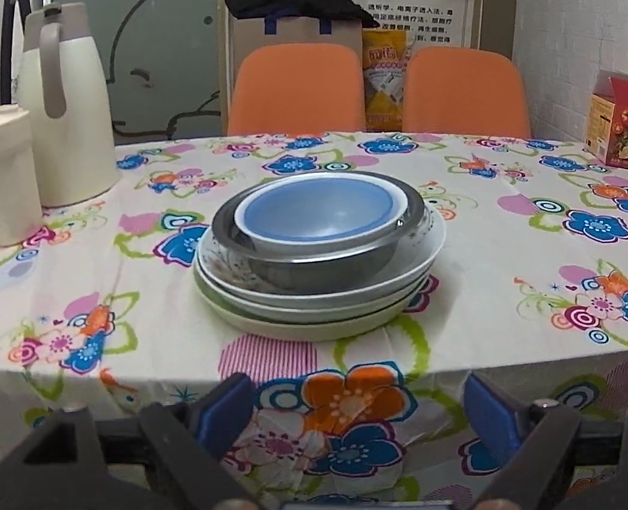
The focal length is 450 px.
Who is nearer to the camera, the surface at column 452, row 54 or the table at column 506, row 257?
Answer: The table at column 506, row 257 is closest.
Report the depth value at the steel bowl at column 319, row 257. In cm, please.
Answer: Estimated at 25.4 centimeters.
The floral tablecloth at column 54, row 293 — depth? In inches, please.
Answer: 13.5 inches or so.
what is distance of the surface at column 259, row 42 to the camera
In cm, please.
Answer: It's about 135.3 centimeters away.
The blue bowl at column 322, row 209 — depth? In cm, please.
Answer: Roughly 35.1 centimeters from the viewpoint.
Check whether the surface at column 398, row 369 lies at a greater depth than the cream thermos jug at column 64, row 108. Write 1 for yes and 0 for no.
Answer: 0
